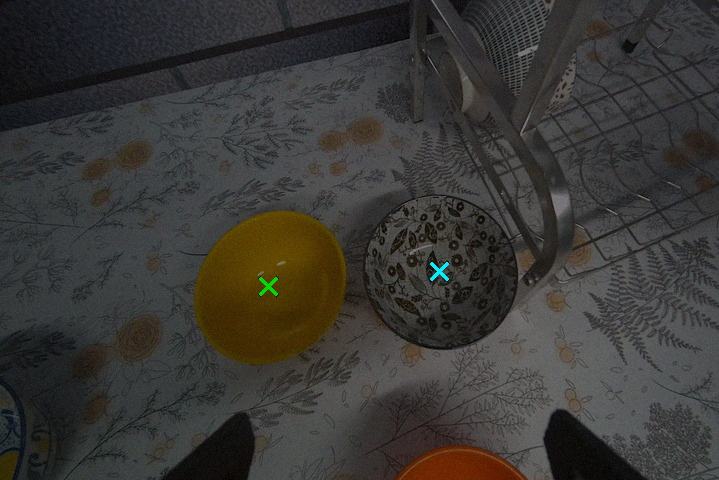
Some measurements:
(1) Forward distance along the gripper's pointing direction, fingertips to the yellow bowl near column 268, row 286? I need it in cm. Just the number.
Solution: 16.4
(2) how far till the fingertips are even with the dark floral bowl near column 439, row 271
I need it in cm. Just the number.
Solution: 18.2
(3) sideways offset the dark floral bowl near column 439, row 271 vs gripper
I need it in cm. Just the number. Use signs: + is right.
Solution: 4.0
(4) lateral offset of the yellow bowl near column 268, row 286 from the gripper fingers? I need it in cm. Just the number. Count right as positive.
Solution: -11.3
